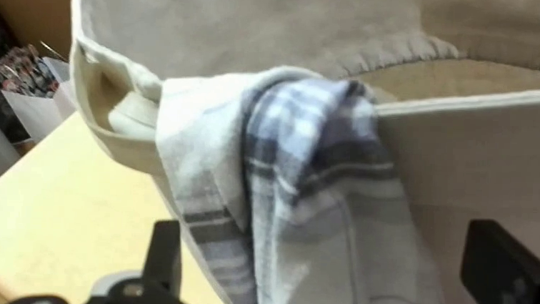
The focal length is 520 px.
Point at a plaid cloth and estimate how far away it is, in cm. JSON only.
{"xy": [286, 186], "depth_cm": 17.6}
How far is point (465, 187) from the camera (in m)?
0.20
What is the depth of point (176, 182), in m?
0.21
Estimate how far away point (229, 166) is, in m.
0.19
